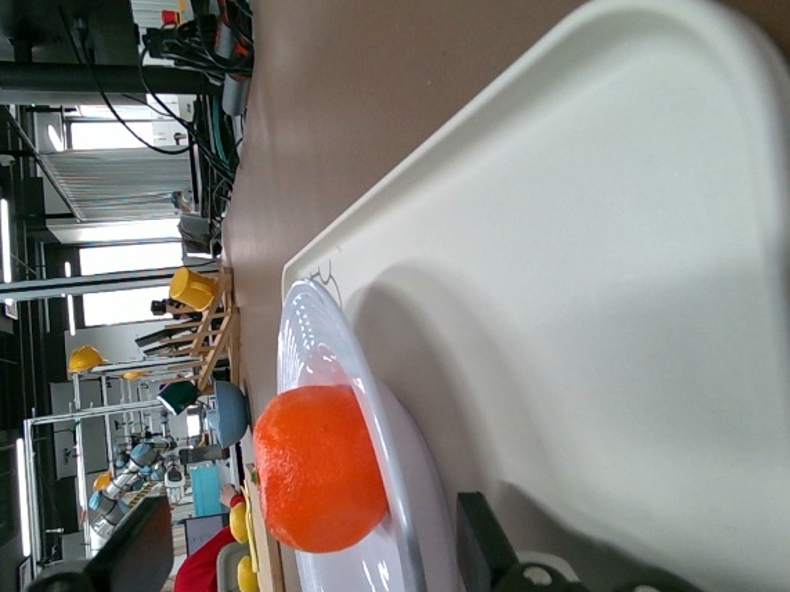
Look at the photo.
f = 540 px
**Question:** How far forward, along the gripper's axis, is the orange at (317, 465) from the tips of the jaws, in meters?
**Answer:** 0.055 meters.

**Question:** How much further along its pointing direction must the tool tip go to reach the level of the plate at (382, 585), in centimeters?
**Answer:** 9.2 centimeters.

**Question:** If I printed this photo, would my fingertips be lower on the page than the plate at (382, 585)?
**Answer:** No.

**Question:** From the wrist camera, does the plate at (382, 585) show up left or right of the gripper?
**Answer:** Right.

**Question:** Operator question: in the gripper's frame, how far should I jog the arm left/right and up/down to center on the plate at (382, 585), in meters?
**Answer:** Right: 0.028 meters, then down: 0.089 meters.

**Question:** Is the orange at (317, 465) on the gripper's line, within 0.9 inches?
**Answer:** Yes.

